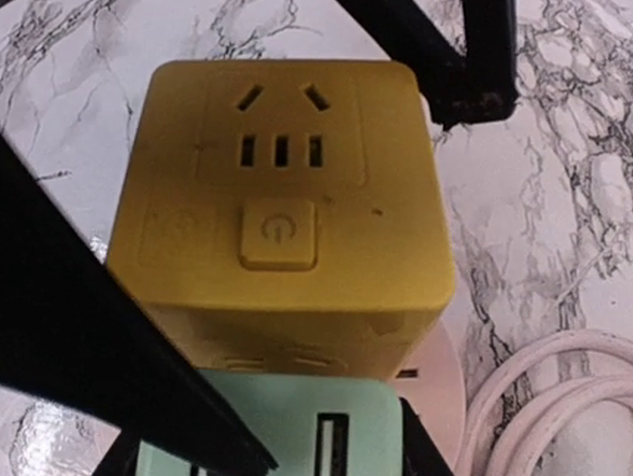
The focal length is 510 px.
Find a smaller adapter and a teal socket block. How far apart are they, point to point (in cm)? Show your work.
Smaller adapter: pixel (281, 243), depth ≈ 8.3 cm
Teal socket block: pixel (330, 431), depth ≈ 6.9 cm
Offset in the image plane ≈ 2.8 cm
Depth offset = 8.3 − 6.9 = 1.4 cm
Straight-line distance = √(offset in the image plane² + depth offset²) = √(2.8² + 1.4²) = 3.1 cm
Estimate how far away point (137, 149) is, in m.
0.099
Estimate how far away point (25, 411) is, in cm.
14.8
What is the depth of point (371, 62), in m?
0.111
